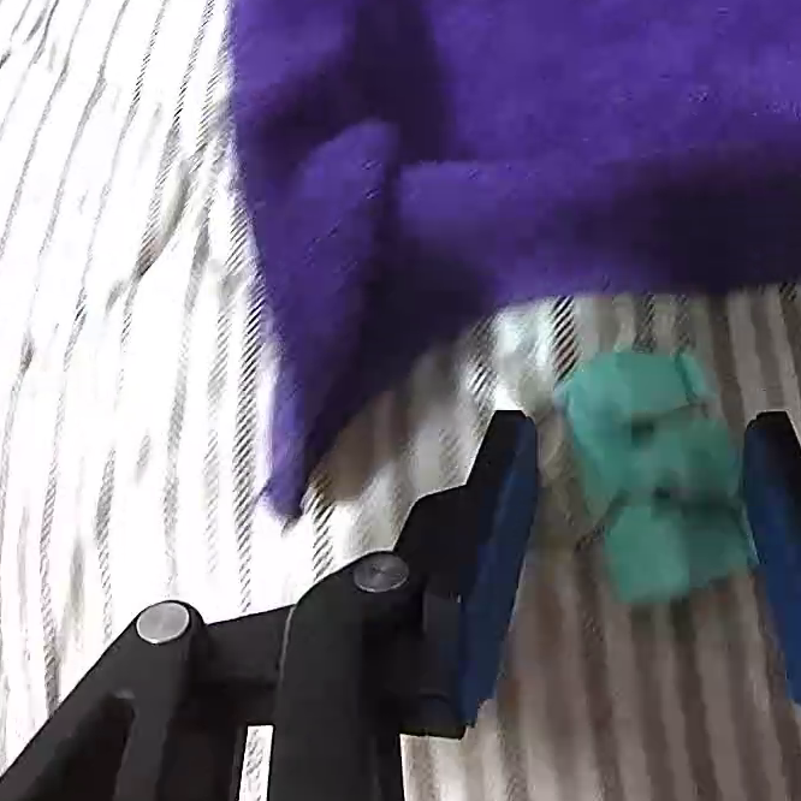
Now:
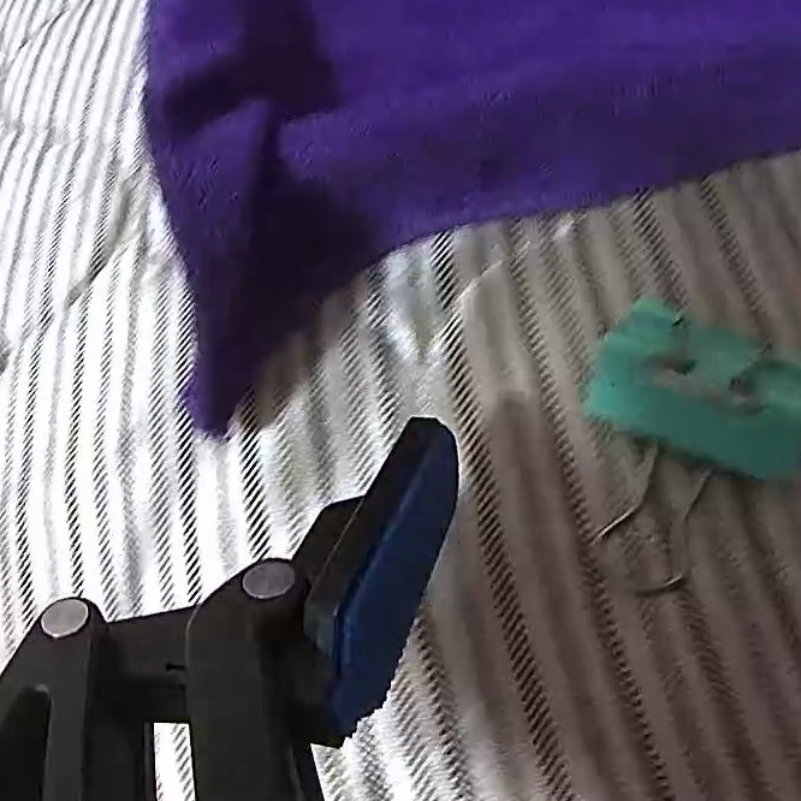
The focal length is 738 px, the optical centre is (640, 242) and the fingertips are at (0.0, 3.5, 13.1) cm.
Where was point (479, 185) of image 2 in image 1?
[611, 258]
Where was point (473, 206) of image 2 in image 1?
[601, 276]
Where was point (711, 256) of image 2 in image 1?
out of view
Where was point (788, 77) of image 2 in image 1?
out of view
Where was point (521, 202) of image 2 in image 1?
[655, 279]
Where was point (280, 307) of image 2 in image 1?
[371, 367]
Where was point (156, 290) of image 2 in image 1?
[216, 308]
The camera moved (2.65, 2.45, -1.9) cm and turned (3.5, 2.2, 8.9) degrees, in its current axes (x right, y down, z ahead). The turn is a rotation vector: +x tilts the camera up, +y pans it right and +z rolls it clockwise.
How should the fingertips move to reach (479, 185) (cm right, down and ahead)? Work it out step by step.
In image 1: (611, 258)
Lens distortion: small
With the camera's turn undone = (611, 258) rotated by (-3.5, -2.2, -8.9) degrees = (589, 310)
Parallax in y = 310 - 185 = 125 px
Pixels from centre = 310 - 242 = 68 px
Depth = (focal length * move down - pixels from centre * move ahead) / parallax = (738 * 2.45 - 68 * (-1.9)) / 125 = (1808.1 - (-129.2)) / 125 = 1937.3 / 125 = 15.5 cm
Right of the camera = (x - centre x) * depth / focal length = (479 - 640) * 15.5 / 738 = -3.4 cm
Down from the camera = (y - centre y) * depth / focal length = (185 - 242) * 15.5 / 738 = -1.2 cm
From the fingertips = (right, down, depth) - fingertips = (-3.4, -1.2, 15.5) - (0.0, 3.5, 13.1) = (-3.4, -4.7, 2.4) cm
Between the fingers? no
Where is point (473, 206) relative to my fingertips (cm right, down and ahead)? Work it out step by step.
In image 1: (601, 276)
Lens distortion: small
With the camera's turn undone = (601, 276) rotated by (-3.5, -2.2, -8.9) degrees = (582, 329)
Parallax in y = 329 - 206 = 123 px
Pixels from centre = 329 - 242 = 87 px
Depth = (focal length * move down - pixels from centre * move ahead) / parallax = (738 * 2.45 - 87 * (-1.9)) / 123 = (1808.1 - (-165.3)) / 123 = 1973.4 / 123 = 16.0 cm
Right of the camera = (x - centre x) * depth / focal length = (473 - 640) * 16.0 / 738 = -3.6 cm
Down from the camera = (y - centre y) * depth / focal length = (206 - 242) * 16.0 / 738 = -0.8 cm
From the fingertips = (right, down, depth) - fingertips = (-3.6, -0.8, 16.0) - (0.0, 3.5, 13.1) = (-3.6, -4.3, 2.9) cm
Between the fingers? no
